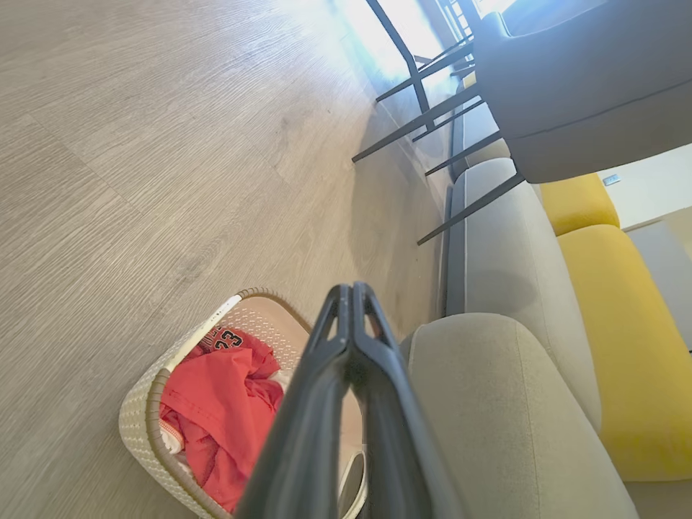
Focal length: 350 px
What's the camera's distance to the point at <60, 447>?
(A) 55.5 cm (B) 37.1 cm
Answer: B
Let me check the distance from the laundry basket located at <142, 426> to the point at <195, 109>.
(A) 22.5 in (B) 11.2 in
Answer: A
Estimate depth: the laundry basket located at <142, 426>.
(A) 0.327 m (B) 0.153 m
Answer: A
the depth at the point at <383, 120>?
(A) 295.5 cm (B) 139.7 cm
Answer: B
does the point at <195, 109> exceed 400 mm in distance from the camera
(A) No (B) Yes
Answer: B
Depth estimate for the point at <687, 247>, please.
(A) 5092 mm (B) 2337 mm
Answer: B
